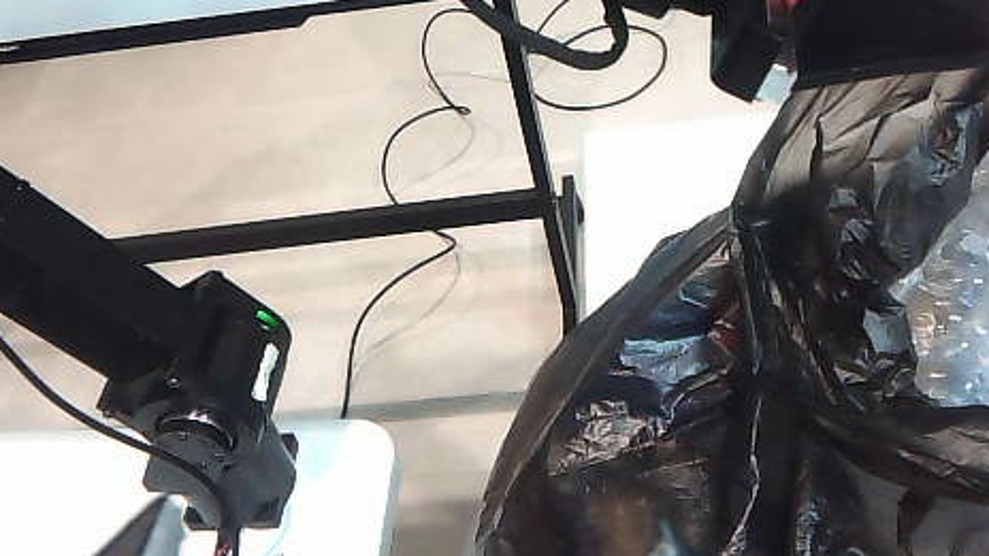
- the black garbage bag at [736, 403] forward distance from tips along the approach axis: 18.2 centimeters
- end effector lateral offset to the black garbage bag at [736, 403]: Right by 8.7 centimeters
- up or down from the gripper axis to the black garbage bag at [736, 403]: Down
